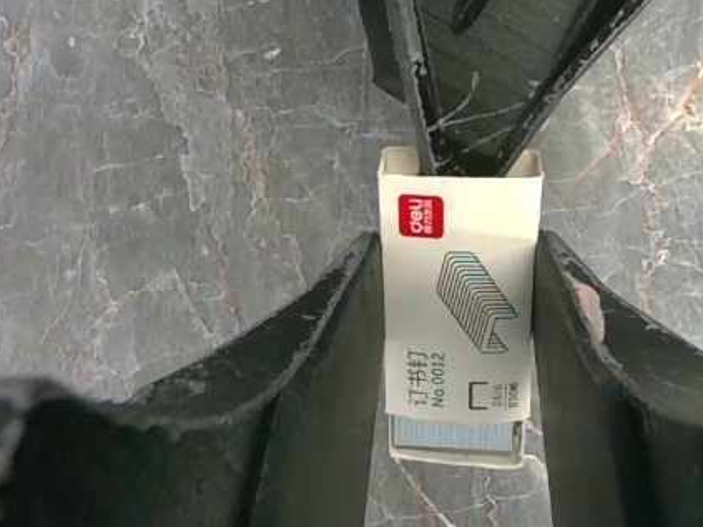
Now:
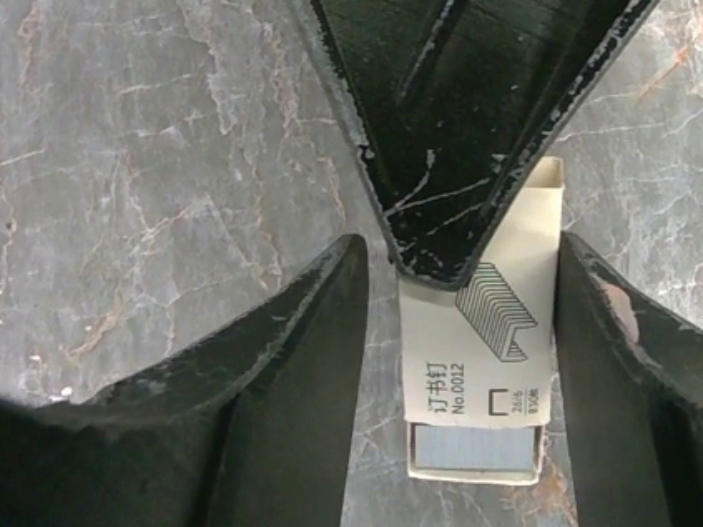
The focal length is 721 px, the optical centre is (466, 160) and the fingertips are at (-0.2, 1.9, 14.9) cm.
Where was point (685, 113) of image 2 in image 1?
[616, 197]
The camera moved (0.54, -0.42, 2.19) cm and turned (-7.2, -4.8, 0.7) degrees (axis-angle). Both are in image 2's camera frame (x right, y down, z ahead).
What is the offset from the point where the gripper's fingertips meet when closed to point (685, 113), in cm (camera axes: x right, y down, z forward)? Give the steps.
Same point in image 1: (616, 197)
Lens distortion: small
Corrected for the turn = (616, 197) rotated by (7.2, 4.8, -0.7) degrees = (681, 104)
Disparity in y = 104 - 113 = -9 px, too small to triangulate
Estimated depth ≈ 20.8 cm
Right of the camera = (x - centre x) · depth / focal length = (685 - 466) · 20.8 / 721 = 6.3 cm
Down from the camera = (y - centre y) · depth / focal length = (113 - 160) · 20.8 / 721 = -1.4 cm
Offset = (right, down, depth) - fingertips = (6.3, -1.4, 20.8) - (-0.2, 1.9, 14.9) = (6.5, -3.3, 5.9) cm
Between the fingers? no
